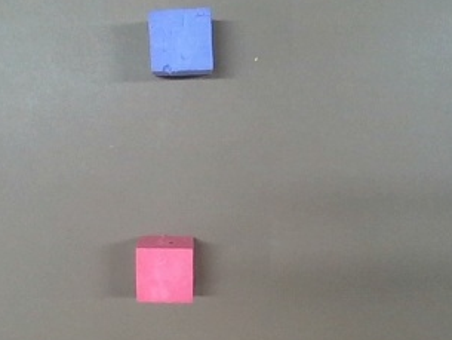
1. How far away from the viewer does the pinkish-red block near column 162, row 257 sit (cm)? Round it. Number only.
60
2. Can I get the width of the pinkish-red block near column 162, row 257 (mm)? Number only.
59
